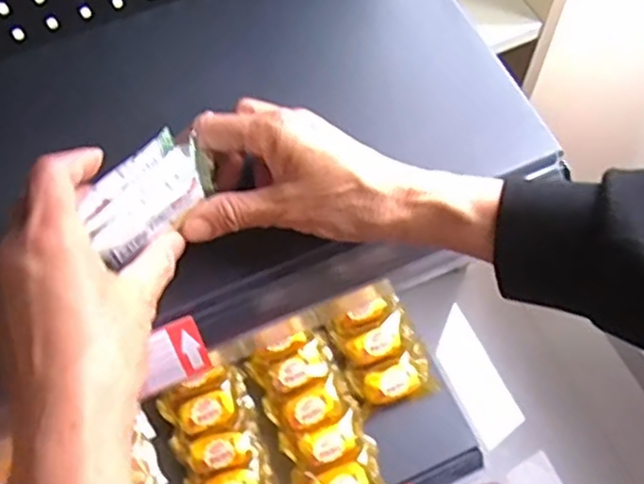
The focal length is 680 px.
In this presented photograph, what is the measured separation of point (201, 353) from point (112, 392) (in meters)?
0.12

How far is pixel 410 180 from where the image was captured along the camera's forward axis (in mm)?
394

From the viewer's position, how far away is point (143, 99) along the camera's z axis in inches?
21.61

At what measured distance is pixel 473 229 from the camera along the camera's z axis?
35.7cm

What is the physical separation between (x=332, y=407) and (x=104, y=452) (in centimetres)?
66.2

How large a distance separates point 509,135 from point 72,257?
30.9 centimetres

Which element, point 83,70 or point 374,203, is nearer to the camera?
point 374,203

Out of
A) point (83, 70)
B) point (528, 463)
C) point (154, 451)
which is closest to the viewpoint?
point (83, 70)

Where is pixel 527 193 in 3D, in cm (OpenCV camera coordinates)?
(10.7, -2.5, 35.5)

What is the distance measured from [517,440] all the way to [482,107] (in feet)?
7.75

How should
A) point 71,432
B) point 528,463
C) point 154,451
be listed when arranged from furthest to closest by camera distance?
point 528,463 > point 154,451 > point 71,432

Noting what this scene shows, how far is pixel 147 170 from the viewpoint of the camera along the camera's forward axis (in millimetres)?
364

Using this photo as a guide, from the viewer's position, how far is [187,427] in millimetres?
897

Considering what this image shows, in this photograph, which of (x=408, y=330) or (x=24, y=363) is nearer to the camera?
(x=24, y=363)

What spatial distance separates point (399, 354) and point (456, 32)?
551 mm

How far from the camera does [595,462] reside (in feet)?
5.54

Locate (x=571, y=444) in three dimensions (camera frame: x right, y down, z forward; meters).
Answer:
(0.639, 0.518, 1.746)

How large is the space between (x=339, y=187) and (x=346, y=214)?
1.5cm

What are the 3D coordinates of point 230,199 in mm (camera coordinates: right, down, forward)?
(-52, -24, 383)

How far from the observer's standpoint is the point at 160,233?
37.1 centimetres

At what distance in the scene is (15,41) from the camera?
486 millimetres

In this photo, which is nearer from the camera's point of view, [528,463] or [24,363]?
[24,363]

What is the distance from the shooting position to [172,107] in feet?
1.84
